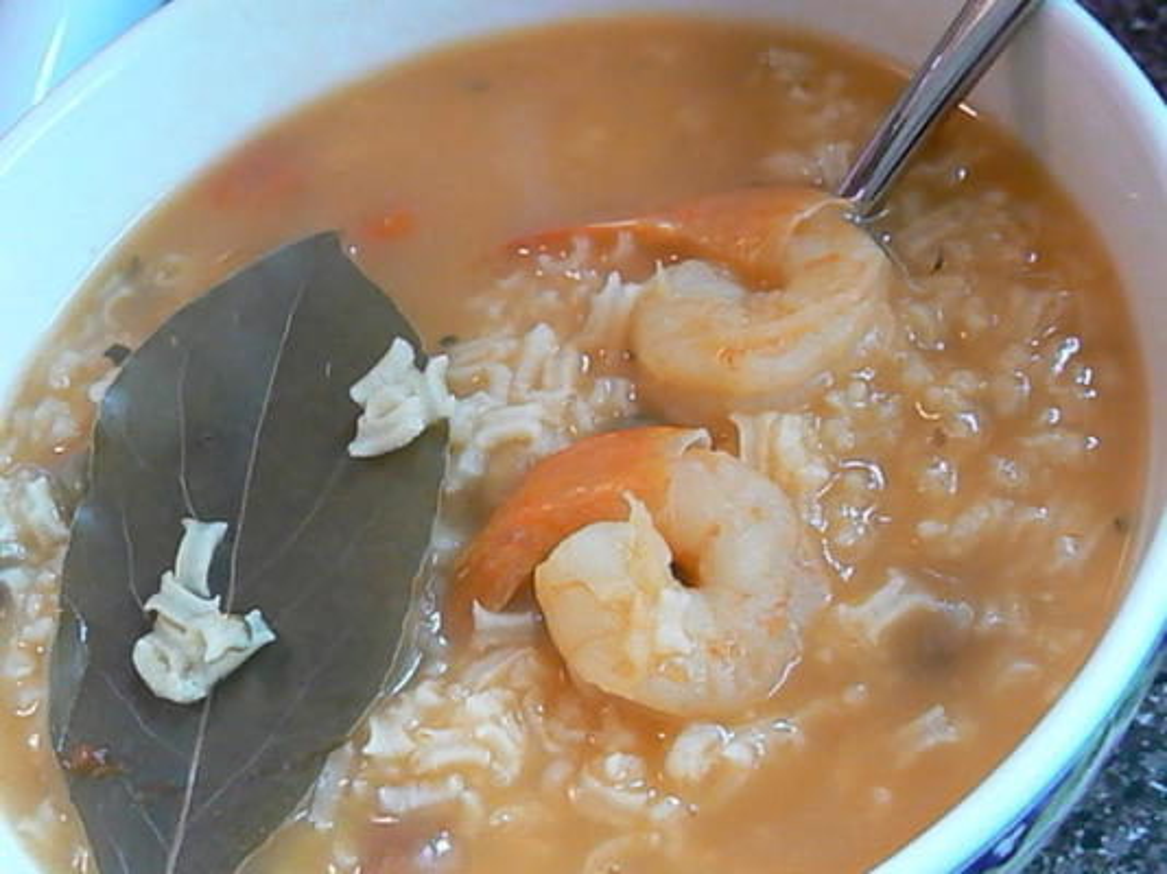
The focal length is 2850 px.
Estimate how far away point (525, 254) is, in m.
0.38
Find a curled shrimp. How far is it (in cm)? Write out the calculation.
Location: (759, 324)
Opposite edges: (523, 245), (890, 276)
Apparent size = √((890 - 523)² + (276 - 245)²) = 368 px
Physical size ≈ 4.6 cm
Depth = focal length · physical size / apparent size = 2850 · 4.6 / 368 = 35.6 cm
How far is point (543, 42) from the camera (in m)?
0.41
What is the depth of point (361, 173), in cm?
39.7
